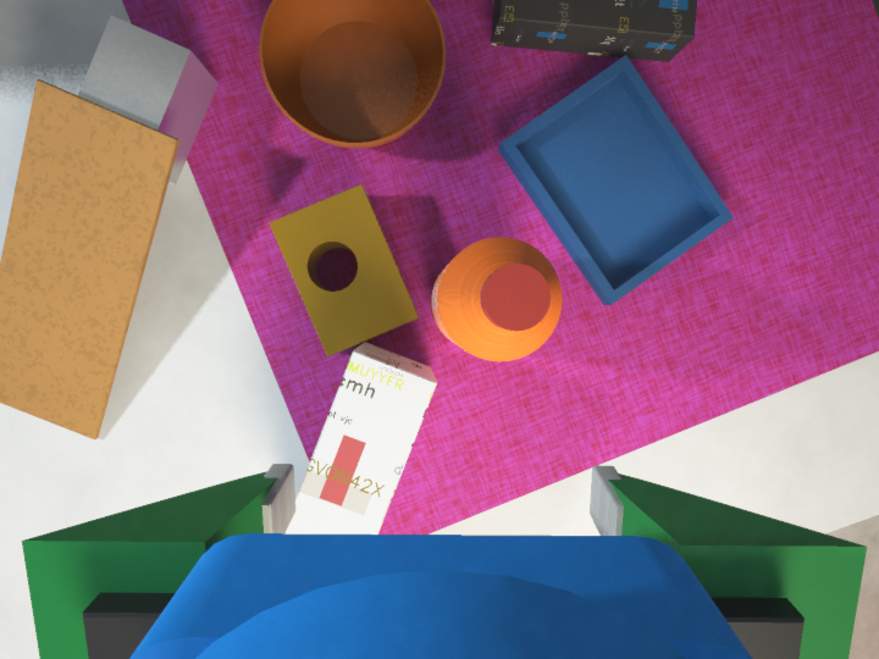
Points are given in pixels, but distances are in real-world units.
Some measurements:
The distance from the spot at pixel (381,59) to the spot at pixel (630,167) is 0.19 meters.
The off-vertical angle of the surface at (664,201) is 90 deg.
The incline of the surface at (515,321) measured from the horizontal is 0 deg.
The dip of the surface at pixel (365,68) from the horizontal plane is 0 deg.
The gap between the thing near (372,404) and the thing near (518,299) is 0.02 meters.
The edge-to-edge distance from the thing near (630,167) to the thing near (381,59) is 0.05 meters.
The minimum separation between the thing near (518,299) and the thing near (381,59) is 0.08 meters.
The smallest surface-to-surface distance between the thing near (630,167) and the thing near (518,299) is 0.04 meters.
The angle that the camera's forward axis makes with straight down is 4 deg.
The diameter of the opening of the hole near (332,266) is 0.03 meters.
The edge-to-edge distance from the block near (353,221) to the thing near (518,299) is 0.01 meters.
